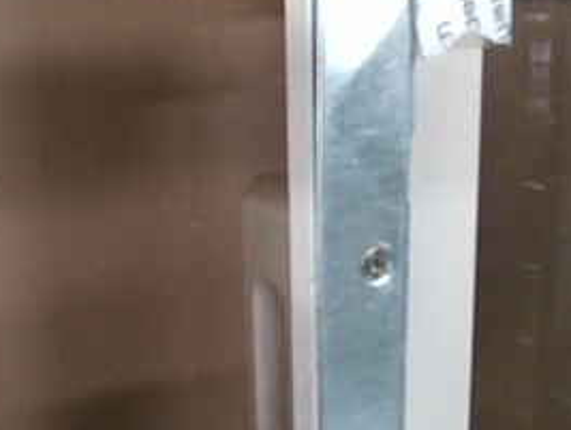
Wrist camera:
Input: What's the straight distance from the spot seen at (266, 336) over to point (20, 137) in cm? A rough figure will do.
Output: 7 centimeters
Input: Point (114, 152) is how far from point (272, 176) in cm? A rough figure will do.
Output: 4 centimeters
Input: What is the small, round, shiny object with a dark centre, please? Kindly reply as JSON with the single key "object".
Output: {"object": "screw"}
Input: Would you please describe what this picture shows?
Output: A close-up of an upright silvery metal strip with a screw in it, set in a pale frame between brown surfaces, with a piece of printed label at the top.
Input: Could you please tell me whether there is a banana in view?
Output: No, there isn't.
